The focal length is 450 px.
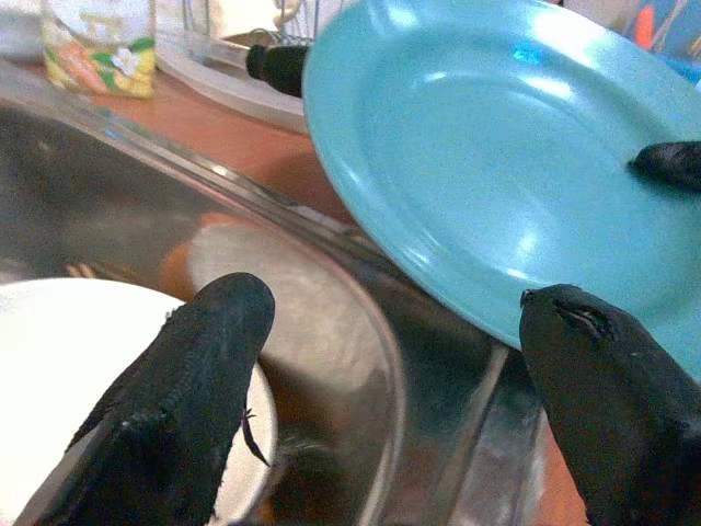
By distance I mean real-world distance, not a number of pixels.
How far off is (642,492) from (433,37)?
213mm

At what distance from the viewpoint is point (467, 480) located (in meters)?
0.122

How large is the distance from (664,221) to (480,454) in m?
0.146

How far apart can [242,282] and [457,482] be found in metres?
0.080

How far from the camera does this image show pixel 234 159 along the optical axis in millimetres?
305

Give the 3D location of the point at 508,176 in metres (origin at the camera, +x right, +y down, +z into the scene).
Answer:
(0.070, -0.040, 0.197)

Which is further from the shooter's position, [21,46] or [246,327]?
[21,46]

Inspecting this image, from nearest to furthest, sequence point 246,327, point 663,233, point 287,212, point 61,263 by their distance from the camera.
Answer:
1. point 246,327
2. point 663,233
3. point 287,212
4. point 61,263

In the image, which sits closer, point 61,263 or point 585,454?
point 585,454

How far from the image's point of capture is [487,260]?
16.9 cm

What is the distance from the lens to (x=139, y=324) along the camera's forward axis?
26.4cm

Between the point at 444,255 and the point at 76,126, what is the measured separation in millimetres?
258

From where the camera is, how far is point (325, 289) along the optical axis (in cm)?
21.1

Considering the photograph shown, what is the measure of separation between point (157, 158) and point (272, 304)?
0.208 metres

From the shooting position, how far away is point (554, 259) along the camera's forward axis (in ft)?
0.577

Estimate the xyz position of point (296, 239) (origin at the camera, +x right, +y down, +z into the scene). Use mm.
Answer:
(-28, -13, 220)

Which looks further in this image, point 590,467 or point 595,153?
point 595,153

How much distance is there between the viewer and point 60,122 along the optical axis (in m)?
0.285

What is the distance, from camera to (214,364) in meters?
0.071

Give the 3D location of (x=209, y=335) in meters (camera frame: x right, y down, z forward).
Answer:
(-0.023, 0.012, 0.073)

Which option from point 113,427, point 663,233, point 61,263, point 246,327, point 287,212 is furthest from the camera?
point 61,263

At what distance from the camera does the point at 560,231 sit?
185mm
